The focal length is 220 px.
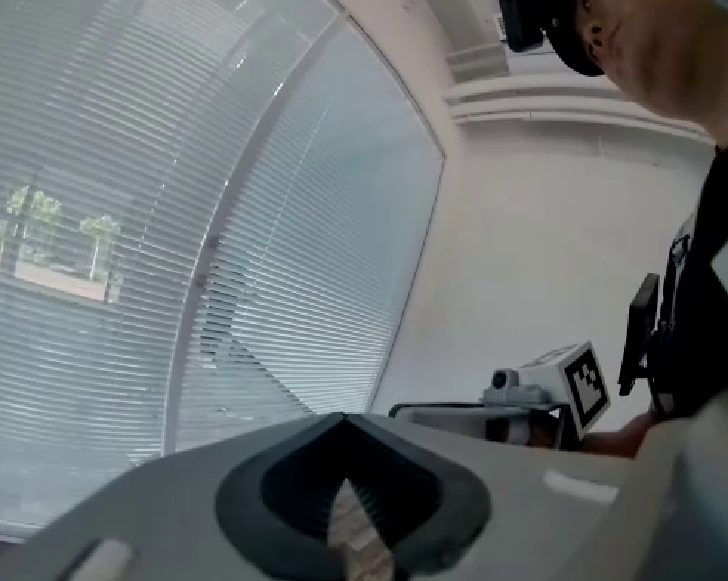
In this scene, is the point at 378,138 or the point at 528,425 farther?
the point at 378,138

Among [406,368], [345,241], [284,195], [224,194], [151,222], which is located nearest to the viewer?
[151,222]

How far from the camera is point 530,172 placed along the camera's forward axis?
1.230 metres

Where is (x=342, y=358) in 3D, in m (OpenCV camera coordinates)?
(-0.091, 0.298, 0.944)

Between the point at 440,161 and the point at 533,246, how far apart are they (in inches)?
29.57

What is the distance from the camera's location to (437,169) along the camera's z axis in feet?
4.157

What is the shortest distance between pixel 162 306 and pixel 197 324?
0.103 m

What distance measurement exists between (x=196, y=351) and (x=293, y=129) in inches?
28.24

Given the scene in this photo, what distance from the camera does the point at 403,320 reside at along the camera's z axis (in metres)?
1.270

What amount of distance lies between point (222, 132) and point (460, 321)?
130.3 cm

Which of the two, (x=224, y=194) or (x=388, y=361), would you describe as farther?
(x=388, y=361)

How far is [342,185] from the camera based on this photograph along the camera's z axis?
0.778 m

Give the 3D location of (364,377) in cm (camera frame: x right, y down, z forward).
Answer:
(0.8, 44.6, 109.3)

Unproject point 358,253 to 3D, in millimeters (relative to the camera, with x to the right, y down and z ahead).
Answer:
(-20, -151, 905)

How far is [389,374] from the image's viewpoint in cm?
124.7

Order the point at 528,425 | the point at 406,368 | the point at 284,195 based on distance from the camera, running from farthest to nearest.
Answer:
1. the point at 406,368
2. the point at 284,195
3. the point at 528,425

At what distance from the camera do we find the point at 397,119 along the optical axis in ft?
3.054

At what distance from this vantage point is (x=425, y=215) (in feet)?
4.067

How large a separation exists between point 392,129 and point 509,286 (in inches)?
39.33

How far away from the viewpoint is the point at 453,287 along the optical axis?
1.256 metres

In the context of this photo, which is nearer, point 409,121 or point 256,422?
point 256,422

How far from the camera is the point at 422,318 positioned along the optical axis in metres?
1.273

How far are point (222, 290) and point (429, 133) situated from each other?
1.351 meters
